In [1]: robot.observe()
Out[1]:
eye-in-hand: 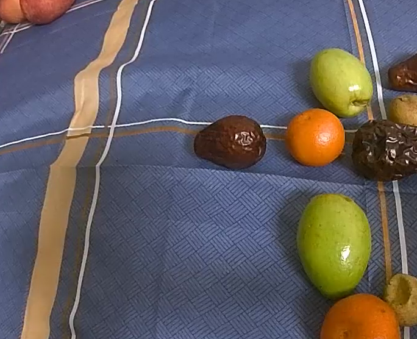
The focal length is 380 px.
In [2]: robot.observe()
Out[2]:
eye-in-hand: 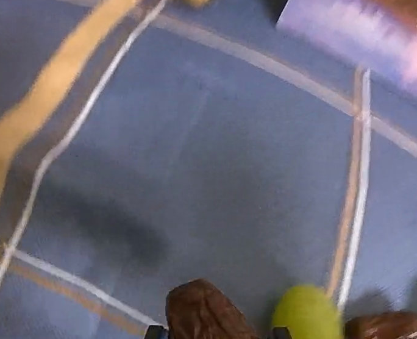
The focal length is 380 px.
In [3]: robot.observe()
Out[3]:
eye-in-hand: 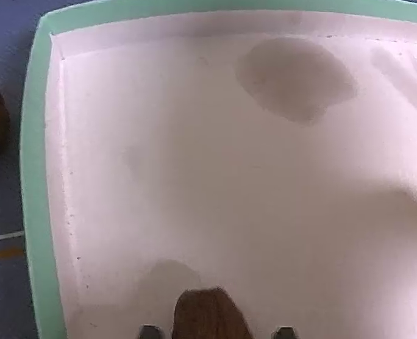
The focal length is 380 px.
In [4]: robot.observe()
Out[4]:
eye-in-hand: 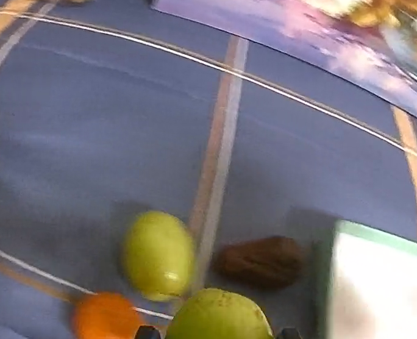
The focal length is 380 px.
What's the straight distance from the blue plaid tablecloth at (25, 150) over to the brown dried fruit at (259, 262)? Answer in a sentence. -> It comes to 16.9 cm.
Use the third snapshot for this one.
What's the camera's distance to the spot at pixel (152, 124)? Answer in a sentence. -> I'd estimate 15.3 cm.
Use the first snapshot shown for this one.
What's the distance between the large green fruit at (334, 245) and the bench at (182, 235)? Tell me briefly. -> 9.3 cm
